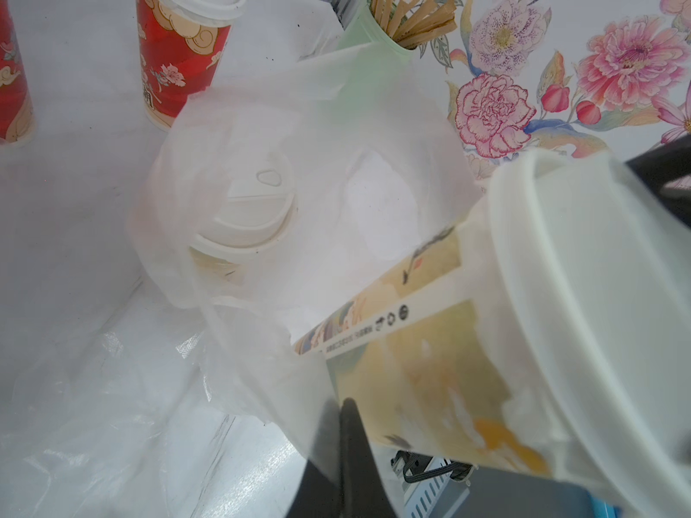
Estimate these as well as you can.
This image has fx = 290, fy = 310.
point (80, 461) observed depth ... 23 cm.
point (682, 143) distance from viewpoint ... 6 cm.
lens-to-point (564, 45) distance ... 46 cm.
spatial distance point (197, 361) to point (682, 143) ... 34 cm.
